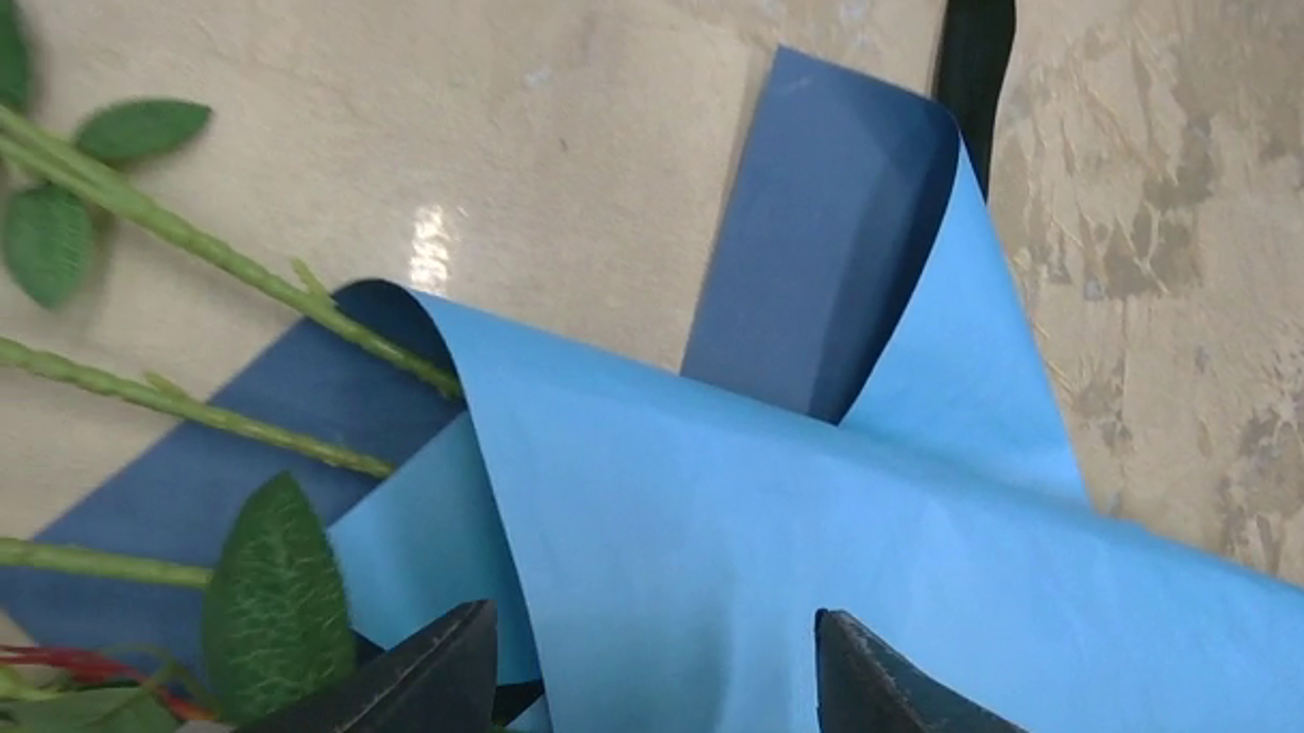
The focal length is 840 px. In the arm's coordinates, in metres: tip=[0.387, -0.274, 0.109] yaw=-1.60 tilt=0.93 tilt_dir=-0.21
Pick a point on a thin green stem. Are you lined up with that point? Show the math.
Thin green stem: pixel (155, 395)
Going straight down, the gripper lands at: (632, 614)
Error right in the picture ≈ -0.106 m
Error up in the picture ≈ 0.049 m
Picture right, in the arm's axes = (cos(yaw), sin(yaw)) = (cos(-1.60), sin(-1.60)) = (-0.029, -1.000)
Picture up, in the arm's axes = (-sin(yaw), cos(yaw)) = (1.000, -0.029)
Move = error right * picture right + error up * picture up = -0.106 * (-0.029, -1.000) + 0.049 * (1.000, -0.029) = (0.052, 0.105) m
Goal = tip + move = (0.387, -0.274) + (0.052, 0.105) = (0.439, -0.169) m
Distance to move = sqrt(0.052^2 + 0.105^2) = 0.117 m
Lined up (within 0.02 m)? 0.117 >= 0.02, so no
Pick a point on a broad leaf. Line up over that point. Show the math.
Broad leaf: pixel (273, 624)
Going straight down, the gripper lands at: (632, 614)
Error right in the picture ≈ -0.066 m
Error up in the picture ≈ -0.001 m
Picture right, in the arm's axes = (cos(yaw), sin(yaw)) = (cos(-1.60), sin(-1.60)) = (-0.029, -1.000)
Picture up, in the arm's axes = (-sin(yaw), cos(yaw)) = (1.000, -0.029)
Move = error right * picture right + error up * picture up = -0.066 * (-0.029, -1.000) + (-0.001) * (1.000, -0.029) = (0.001, 0.066) m
Goal = tip + move = (0.387, -0.274) + (0.001, 0.066) = (0.388, -0.208) m
Distance to move = sqrt(0.001^2 + 0.066^2) = 0.066 m
Lined up to begin with (within 0.02 m)? 0.066 >= 0.02, so no
